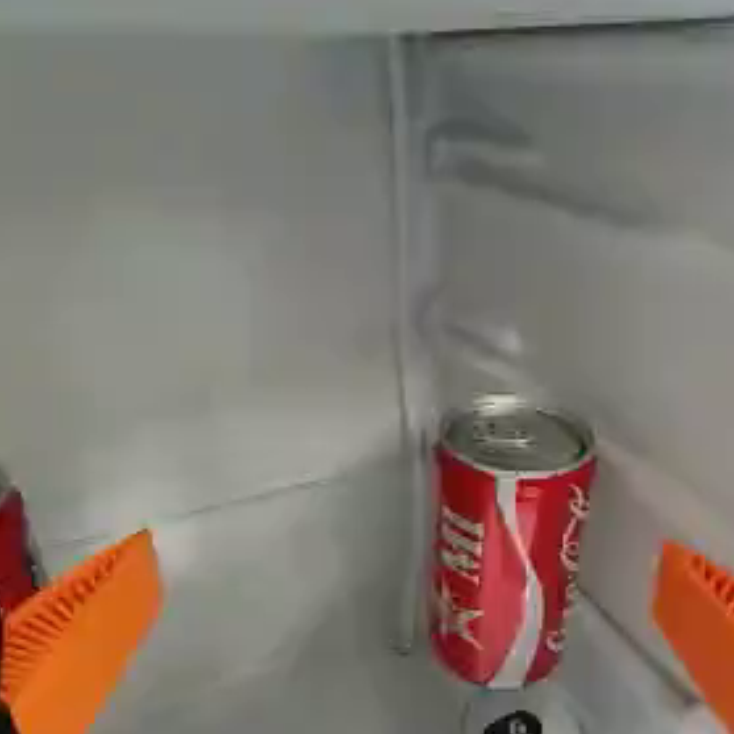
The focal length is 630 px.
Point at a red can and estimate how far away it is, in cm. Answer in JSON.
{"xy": [514, 459], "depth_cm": 21.1}
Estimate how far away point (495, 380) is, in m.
0.320
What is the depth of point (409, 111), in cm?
32.4
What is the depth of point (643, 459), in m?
0.238
